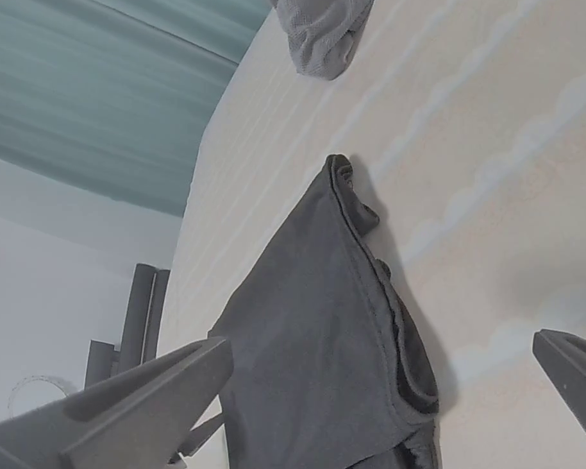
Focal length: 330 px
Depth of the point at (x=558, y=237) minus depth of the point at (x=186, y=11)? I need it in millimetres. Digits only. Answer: -1295
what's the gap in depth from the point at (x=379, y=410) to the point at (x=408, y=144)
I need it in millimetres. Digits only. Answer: 52
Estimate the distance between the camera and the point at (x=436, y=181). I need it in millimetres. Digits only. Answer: 185
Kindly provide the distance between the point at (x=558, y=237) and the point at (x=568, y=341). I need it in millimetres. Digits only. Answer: 64
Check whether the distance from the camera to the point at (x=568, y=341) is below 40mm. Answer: no
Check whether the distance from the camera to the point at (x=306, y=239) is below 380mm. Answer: yes
